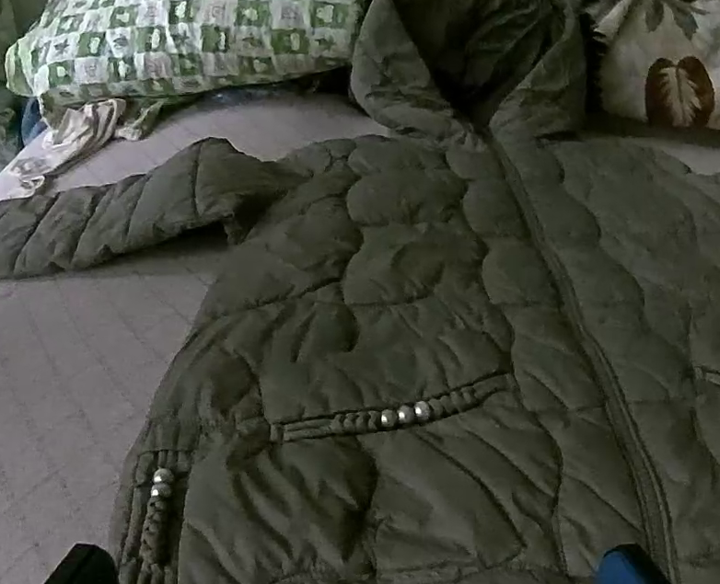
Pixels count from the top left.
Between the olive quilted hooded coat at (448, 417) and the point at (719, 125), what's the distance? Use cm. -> Close to 69.5cm.
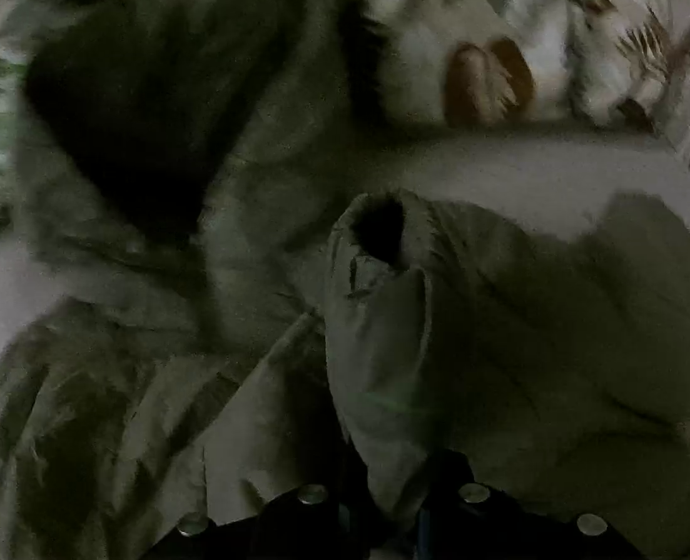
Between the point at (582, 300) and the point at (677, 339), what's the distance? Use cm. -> Close to 7.5cm.
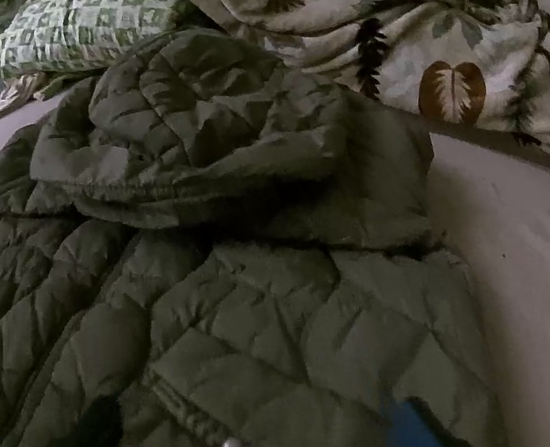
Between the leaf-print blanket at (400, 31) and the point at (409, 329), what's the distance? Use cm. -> Close to 52.0cm.
